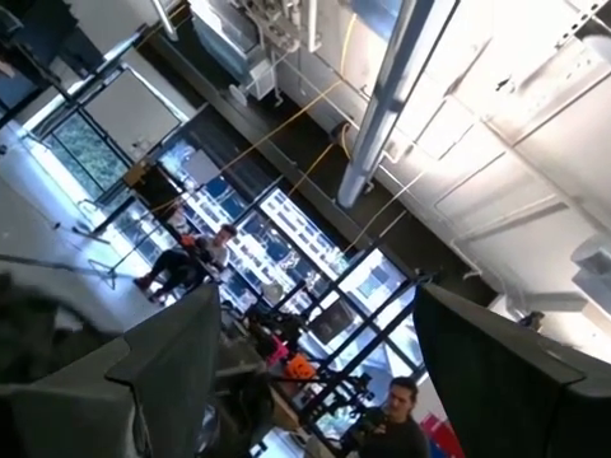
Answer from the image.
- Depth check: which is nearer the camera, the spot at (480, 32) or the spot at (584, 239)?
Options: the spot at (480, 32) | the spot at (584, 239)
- the spot at (480, 32)
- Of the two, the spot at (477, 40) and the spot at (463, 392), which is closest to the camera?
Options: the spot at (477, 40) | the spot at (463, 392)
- the spot at (463, 392)
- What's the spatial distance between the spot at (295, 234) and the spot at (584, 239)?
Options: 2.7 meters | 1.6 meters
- 2.7 meters
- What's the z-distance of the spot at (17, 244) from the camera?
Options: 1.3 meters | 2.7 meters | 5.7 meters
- 2.7 meters
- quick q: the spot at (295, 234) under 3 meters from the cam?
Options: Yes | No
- No
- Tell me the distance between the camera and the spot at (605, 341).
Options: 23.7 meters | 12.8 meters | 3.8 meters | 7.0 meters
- 3.8 meters
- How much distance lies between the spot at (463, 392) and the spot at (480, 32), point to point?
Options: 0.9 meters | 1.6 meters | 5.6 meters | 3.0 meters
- 3.0 meters
